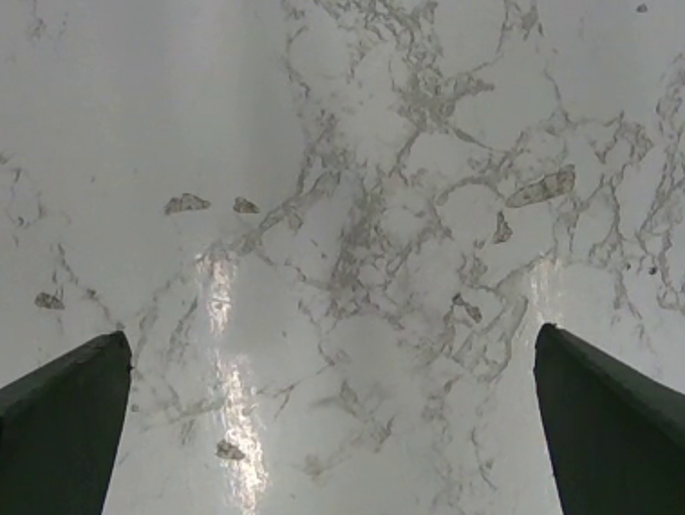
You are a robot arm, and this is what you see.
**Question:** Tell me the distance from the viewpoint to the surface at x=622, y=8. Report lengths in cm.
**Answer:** 24.7 cm

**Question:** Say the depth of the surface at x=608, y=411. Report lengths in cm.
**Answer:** 10.9 cm

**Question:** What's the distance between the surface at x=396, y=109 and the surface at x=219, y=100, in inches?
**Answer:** 2.5 in

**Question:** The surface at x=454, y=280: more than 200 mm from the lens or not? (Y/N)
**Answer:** Y

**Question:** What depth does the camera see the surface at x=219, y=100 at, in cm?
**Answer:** 25.0 cm

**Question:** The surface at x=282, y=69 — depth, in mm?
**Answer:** 249 mm

